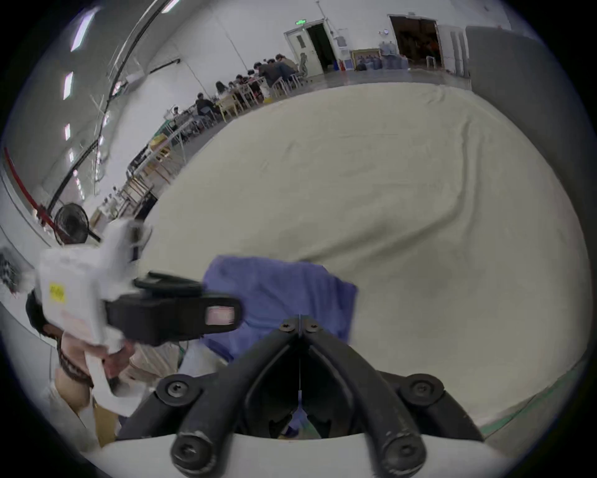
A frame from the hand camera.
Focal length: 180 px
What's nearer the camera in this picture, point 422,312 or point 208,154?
Comparing point 422,312 with point 208,154, the nearer to the camera is point 422,312.
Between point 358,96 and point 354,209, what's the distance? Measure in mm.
The actual distance between point 358,96 and point 354,209 is close to 789 millimetres.
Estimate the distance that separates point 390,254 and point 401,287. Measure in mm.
Between point 390,254 and point 401,287, the distance is 55 millimetres.
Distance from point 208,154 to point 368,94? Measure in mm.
From point 368,94 to point 208,154 it is 996 millimetres.
